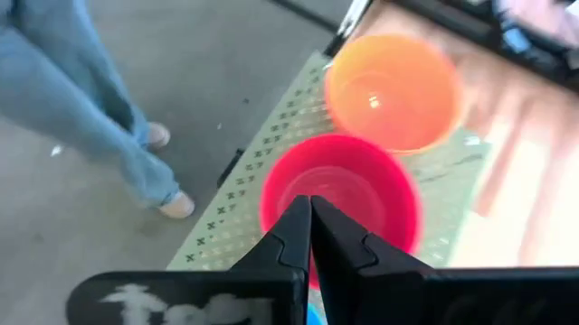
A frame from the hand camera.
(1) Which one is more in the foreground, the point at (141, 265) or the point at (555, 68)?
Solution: Looks like the point at (555, 68).
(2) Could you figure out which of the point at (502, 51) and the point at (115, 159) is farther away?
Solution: My answer is the point at (115, 159).
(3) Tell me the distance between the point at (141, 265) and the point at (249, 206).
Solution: Estimated: 1039 mm.
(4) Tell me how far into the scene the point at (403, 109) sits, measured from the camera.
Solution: The depth is 299 mm.
